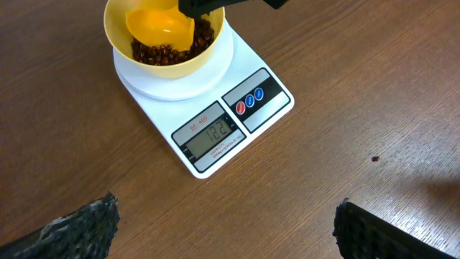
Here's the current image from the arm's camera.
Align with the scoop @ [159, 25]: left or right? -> left
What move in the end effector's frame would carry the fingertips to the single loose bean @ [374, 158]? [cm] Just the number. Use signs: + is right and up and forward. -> (17.9, -8.7, 17.3)
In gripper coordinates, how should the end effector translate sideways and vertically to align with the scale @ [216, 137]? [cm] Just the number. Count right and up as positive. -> (-1.5, -5.3)
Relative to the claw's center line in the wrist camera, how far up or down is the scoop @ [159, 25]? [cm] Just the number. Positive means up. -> 6.4
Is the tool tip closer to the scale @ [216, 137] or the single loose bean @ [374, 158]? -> scale
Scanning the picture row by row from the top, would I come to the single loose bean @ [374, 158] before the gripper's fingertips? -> yes
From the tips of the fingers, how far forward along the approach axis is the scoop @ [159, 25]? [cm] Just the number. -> 18.3
